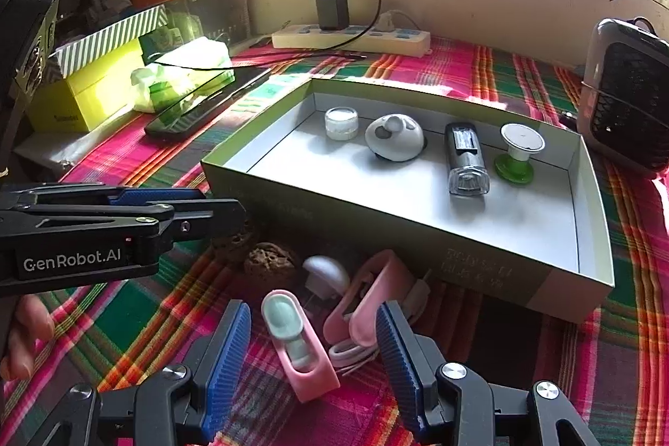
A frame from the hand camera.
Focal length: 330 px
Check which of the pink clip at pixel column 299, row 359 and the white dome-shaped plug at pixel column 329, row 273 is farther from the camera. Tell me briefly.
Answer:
The white dome-shaped plug, I'd say.
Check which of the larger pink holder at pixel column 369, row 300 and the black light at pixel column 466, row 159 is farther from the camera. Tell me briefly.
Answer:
The black light, I'd say.
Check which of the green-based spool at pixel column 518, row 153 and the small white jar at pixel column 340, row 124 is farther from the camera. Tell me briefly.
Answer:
The small white jar, I'd say.
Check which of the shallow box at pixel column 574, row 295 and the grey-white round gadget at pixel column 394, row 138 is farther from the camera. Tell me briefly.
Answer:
The grey-white round gadget, I'd say.
